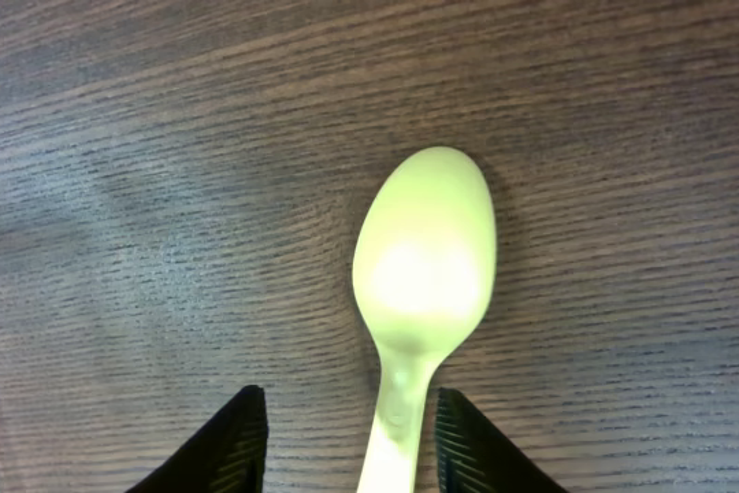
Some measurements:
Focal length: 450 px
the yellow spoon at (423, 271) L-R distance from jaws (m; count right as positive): +0.016
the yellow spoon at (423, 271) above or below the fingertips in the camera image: above
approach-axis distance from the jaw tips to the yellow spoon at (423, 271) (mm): 16
